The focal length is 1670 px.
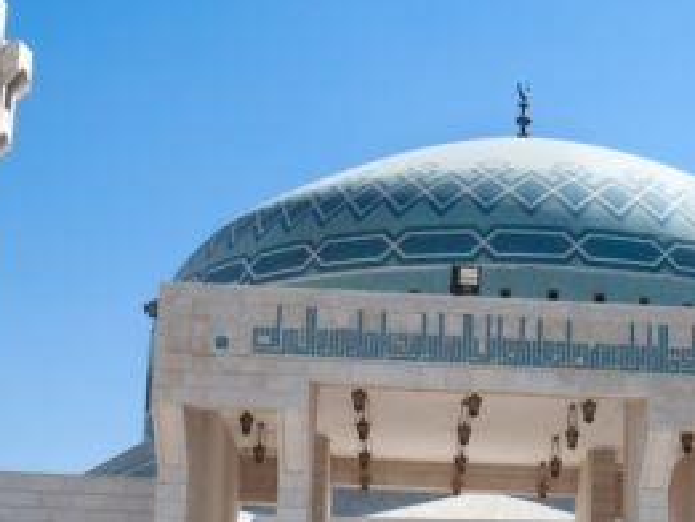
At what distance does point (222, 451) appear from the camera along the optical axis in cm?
1963

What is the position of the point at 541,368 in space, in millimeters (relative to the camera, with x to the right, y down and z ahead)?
(1938, 1072, 16590)

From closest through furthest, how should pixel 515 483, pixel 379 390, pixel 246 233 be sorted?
pixel 379 390
pixel 515 483
pixel 246 233

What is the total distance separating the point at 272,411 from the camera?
54.5ft

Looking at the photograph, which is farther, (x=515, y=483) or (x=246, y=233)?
(x=246, y=233)

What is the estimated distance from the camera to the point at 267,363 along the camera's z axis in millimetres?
16651

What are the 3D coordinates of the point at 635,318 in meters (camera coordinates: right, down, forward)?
(2.90, 0.57, 16.74)

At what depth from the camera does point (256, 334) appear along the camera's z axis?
16761 mm

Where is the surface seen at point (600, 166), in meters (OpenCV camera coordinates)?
(4.95, -1.85, 32.74)

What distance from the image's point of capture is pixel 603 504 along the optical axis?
1987 centimetres

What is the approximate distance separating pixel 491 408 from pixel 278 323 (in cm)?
300

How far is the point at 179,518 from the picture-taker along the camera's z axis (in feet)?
55.3

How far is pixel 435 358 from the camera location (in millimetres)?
16614

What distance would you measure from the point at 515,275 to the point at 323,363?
1389cm

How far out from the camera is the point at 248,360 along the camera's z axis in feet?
54.7

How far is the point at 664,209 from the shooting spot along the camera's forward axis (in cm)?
3156

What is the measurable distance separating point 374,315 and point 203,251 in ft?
65.3

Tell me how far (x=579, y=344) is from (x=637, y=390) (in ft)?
2.43

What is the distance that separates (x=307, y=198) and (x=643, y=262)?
7199mm

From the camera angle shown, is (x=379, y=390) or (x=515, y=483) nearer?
(x=379, y=390)

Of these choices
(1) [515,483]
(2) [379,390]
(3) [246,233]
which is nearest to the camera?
(2) [379,390]

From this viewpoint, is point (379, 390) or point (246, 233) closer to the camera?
point (379, 390)

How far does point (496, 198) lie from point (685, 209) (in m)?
3.66
